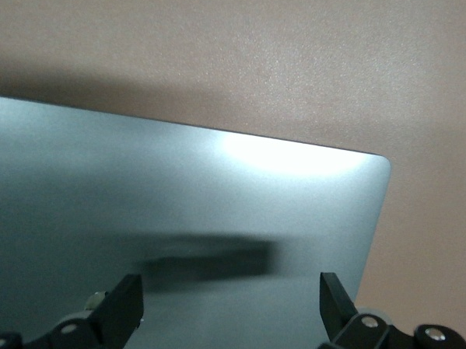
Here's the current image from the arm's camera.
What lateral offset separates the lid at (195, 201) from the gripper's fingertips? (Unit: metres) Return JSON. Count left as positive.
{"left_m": 0.020}
